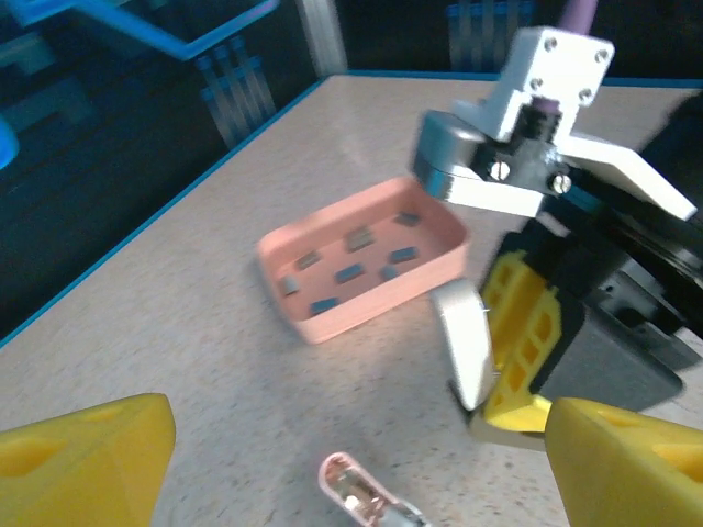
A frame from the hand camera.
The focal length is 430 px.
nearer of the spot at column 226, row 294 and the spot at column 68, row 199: the spot at column 226, row 294
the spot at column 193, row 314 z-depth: 0.441 m
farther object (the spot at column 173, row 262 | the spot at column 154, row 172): the spot at column 154, row 172
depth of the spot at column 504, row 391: 0.168 m
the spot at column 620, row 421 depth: 0.077 m
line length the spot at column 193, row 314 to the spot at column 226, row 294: 0.038 m
